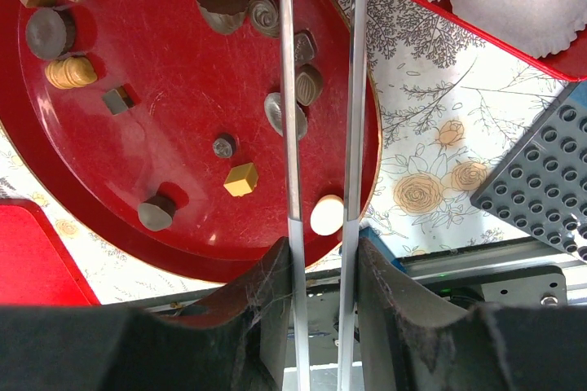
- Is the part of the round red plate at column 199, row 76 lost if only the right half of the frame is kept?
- yes
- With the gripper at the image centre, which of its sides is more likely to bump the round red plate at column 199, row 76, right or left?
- left
